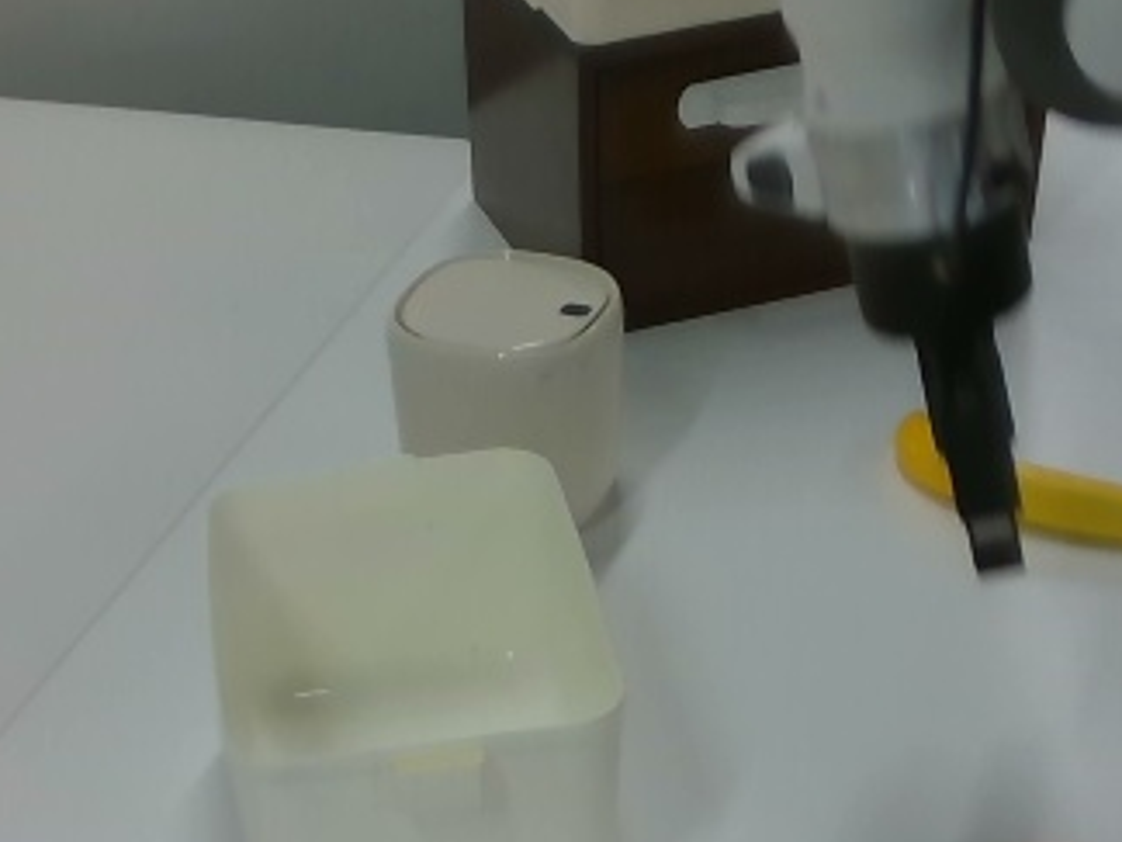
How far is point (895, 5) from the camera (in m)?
0.82
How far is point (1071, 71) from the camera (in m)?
0.75
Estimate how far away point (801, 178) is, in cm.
91.5
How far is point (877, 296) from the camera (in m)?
0.92
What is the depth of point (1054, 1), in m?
0.74
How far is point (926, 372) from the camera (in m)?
0.94
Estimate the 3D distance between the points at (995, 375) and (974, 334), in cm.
3.3
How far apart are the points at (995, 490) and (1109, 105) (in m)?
0.20
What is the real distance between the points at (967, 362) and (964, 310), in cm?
2.5
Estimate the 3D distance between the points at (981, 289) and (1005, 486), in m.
0.09
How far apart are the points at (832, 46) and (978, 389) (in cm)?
15.7
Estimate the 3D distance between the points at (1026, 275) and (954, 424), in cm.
7.6
